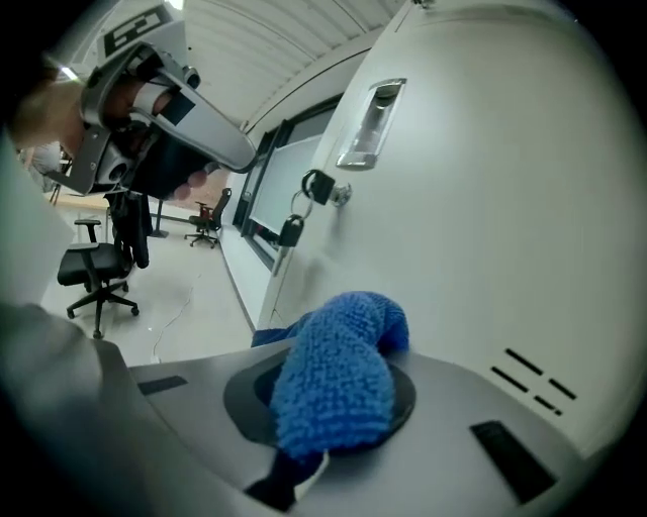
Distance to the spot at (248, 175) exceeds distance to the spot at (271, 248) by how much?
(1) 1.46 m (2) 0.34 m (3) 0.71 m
(3)
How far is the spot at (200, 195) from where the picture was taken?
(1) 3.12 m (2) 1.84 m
(1)
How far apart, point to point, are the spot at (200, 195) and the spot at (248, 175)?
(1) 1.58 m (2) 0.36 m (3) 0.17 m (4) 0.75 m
(1)
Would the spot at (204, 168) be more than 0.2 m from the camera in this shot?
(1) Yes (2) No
(2)
